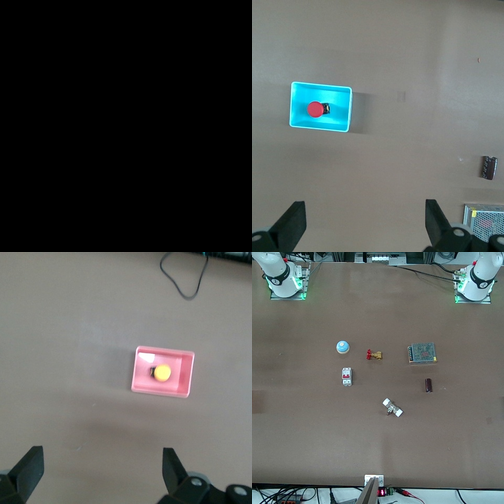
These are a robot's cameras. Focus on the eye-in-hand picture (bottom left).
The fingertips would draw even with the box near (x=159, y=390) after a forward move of 14.6 in.
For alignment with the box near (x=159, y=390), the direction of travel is right.
